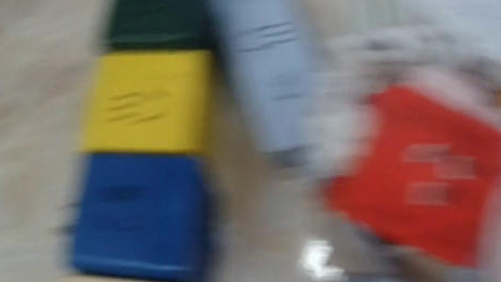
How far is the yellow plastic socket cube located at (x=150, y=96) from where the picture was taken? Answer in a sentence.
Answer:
The distance from the camera to the yellow plastic socket cube located at (x=150, y=96) is 27.6 centimetres.
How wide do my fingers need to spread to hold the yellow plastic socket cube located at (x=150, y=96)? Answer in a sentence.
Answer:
The true width of the yellow plastic socket cube located at (x=150, y=96) is 6.2 centimetres.
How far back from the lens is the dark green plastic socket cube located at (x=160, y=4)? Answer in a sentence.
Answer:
The dark green plastic socket cube located at (x=160, y=4) sits 29.6 centimetres from the camera.
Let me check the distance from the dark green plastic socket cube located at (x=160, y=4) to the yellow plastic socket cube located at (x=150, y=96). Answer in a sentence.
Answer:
Going straight from the dark green plastic socket cube located at (x=160, y=4) to the yellow plastic socket cube located at (x=150, y=96) covers 5.4 centimetres.
